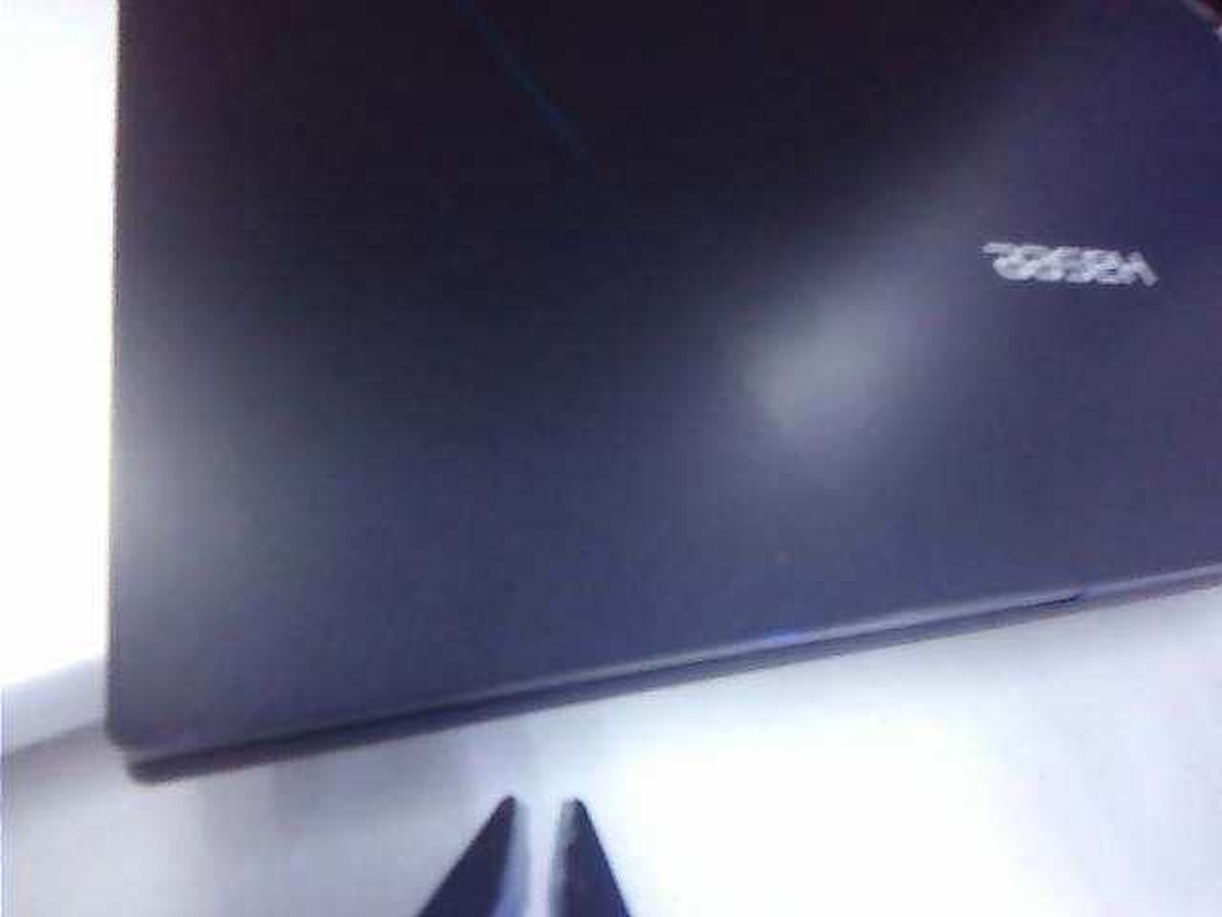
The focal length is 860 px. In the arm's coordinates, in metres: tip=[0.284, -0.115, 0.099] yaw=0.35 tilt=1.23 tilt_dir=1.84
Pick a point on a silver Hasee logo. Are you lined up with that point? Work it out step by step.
Silver Hasee logo: at (1016, 262)
Going straight down, the gripper lands at: (540, 811)
Gap right in the image ≈ 0.093 m
Gap up in the image ≈ 0.125 m
Image right, in the arm's axes = (cos(yaw), sin(yaw)) = (cos(0.35), sin(0.35)) = (0.939, 0.343)
Image up, in the arm's axes = (-sin(yaw), cos(yaw)) = (-0.343, 0.939)
Move = gap right × image right + gap up × image up = 0.093 × (0.939, 0.343) + 0.125 × (-0.343, 0.939) = (0.044, 0.149) m
New position = tip + move = (0.284, -0.115) + (0.044, 0.149) = (0.328, 0.034) m
Distance to move = √(0.044² + 0.149²) = 0.155 m
Lined up (within 0.02 m)? 0.155 ≥ 0.02, so no
